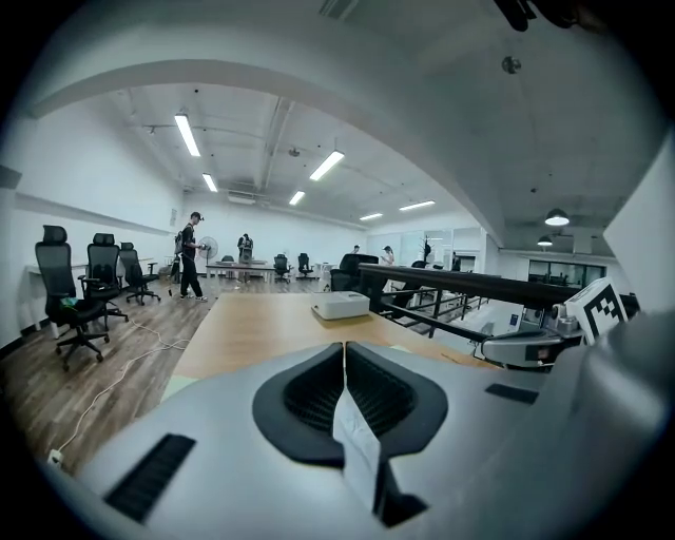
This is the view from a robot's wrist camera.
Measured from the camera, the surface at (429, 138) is 109 centimeters away.
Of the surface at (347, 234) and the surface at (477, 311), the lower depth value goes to the surface at (477, 311).
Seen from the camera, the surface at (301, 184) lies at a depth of 468 centimeters.
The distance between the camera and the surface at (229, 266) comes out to 226 centimeters.
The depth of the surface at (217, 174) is 355 centimeters.
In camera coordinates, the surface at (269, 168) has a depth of 354 centimeters.
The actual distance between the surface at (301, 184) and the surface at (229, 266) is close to 363 centimeters.
